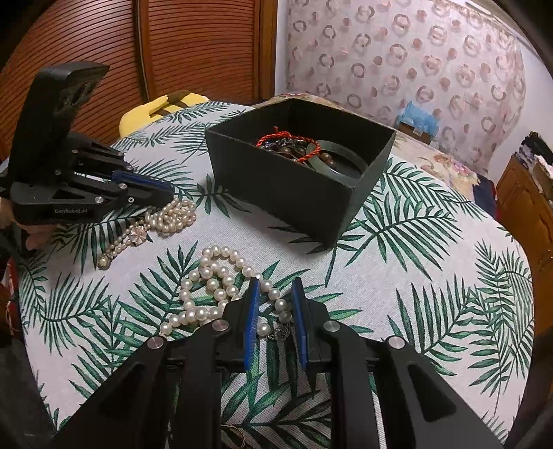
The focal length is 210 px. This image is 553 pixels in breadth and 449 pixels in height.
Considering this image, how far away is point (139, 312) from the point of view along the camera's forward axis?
0.115 metres

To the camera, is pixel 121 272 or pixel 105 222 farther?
pixel 105 222

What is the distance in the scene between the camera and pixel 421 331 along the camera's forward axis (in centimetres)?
10.6

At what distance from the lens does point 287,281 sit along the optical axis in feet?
0.440

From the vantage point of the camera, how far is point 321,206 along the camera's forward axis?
127 millimetres

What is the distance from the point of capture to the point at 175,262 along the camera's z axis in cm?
14.1

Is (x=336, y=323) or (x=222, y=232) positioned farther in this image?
(x=222, y=232)

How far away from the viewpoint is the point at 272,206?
16.0cm

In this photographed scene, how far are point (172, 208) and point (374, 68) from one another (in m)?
2.048

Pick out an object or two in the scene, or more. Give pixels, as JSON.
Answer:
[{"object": "large pearl necklace", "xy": [211, 296]}, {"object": "slatted wooden door", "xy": [172, 51]}]

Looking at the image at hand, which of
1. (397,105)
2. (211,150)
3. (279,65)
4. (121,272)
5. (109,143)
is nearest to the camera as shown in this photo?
(121,272)

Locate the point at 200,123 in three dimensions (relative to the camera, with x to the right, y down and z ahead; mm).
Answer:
(-124, -183, 306)

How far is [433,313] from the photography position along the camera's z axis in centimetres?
11.3

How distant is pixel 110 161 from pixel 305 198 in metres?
0.175

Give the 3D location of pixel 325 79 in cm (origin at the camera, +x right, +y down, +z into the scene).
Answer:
(48.8, -148.7, 162.8)

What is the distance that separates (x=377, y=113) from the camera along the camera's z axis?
1.575 m

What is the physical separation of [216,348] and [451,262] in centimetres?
19.2

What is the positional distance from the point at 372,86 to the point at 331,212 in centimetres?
202.1
